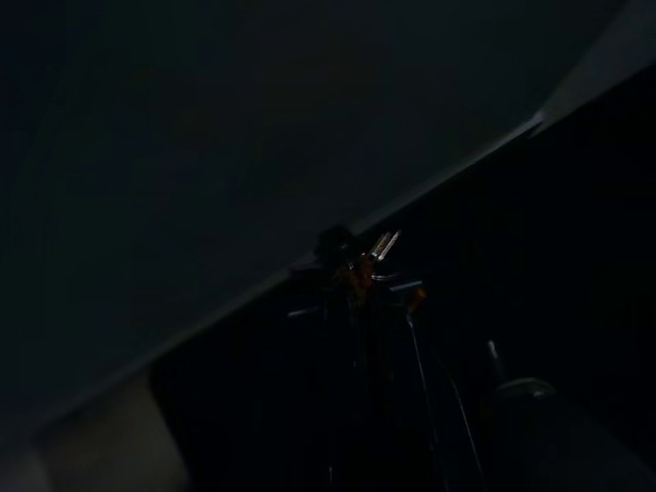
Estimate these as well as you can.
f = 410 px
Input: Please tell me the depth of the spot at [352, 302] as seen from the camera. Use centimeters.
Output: 10.8 cm, roughly.
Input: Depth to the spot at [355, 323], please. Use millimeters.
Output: 102 mm from the camera.
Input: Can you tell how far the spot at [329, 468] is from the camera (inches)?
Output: The depth is 2.8 in.
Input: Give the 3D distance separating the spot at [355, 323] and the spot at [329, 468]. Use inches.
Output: ~1.5 in
